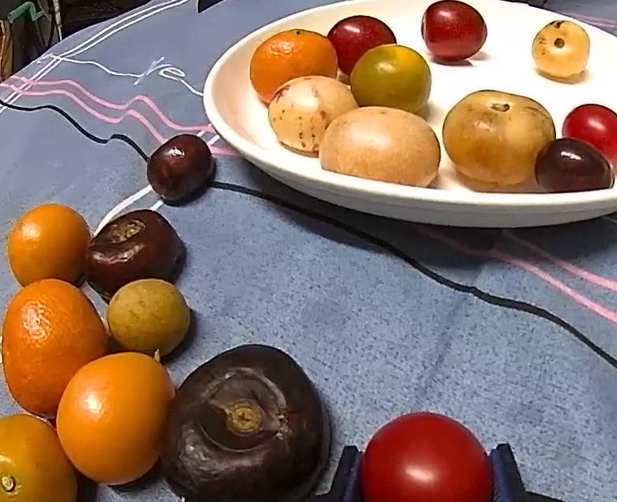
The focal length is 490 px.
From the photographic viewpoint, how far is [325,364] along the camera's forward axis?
148 millimetres

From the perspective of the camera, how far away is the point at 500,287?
0.513ft

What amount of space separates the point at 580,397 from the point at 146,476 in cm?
13.3

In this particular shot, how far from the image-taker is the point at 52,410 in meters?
0.13

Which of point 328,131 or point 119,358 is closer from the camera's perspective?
point 119,358

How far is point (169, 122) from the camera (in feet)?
0.93

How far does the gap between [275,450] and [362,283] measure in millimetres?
72

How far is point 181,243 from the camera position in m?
0.20

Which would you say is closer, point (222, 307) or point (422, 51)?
point (222, 307)

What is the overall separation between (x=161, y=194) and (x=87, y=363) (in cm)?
10.6

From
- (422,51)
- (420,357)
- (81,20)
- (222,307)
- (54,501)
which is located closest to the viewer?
(54,501)

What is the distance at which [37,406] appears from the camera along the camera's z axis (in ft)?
0.43

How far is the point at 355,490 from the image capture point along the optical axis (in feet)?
0.33

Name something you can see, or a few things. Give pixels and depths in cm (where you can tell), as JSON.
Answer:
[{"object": "blue striped tablecloth", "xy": [595, 374], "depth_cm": 12.3}, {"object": "red cherry tomato", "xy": [426, 479], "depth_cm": 9.4}, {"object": "dark water chestnut", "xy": [247, 430]}]

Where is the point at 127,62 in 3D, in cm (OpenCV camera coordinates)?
(-17.1, -17.3, 40.0)

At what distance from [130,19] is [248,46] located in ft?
1.04

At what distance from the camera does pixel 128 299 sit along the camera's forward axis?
153 mm

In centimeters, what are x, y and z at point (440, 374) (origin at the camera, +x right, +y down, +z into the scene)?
(3.9, 3.7, 13.7)
